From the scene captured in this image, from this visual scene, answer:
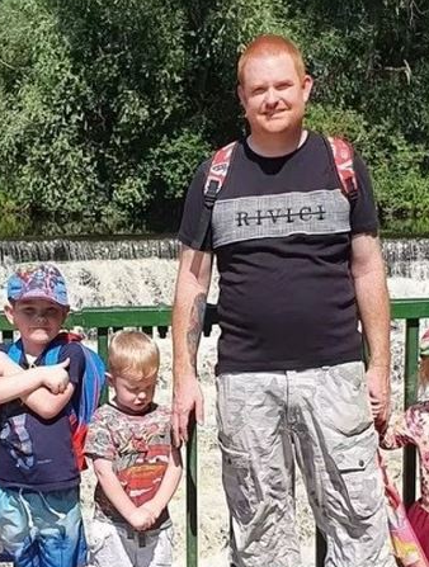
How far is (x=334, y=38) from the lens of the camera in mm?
27125

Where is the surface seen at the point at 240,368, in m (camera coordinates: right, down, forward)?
(0.09, 0.29, 3.71)

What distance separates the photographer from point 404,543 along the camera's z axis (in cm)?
391

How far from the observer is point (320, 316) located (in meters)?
3.64

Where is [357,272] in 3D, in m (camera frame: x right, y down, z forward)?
(0.47, -0.04, 3.72)

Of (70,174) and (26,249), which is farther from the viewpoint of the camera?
(70,174)

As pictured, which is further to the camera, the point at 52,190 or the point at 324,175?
the point at 52,190

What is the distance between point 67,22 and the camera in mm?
24900

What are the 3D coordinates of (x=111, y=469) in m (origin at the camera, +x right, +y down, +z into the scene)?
(-0.36, 0.66, 3.86)

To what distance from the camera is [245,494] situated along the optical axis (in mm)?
3806

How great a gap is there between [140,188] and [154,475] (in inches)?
874

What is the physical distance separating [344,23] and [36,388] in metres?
24.9

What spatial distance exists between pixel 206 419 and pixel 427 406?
733 centimetres

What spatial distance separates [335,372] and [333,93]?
25017 millimetres

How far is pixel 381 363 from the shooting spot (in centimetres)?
370

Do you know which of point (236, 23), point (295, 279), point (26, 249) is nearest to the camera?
point (295, 279)

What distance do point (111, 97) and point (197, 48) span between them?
2222mm

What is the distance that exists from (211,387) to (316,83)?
17.6m

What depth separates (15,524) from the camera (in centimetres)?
384

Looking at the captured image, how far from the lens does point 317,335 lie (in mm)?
3645

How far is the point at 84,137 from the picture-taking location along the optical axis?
2581 centimetres

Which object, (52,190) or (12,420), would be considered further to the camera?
(52,190)

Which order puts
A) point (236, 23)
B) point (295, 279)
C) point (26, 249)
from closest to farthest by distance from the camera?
point (295, 279), point (26, 249), point (236, 23)
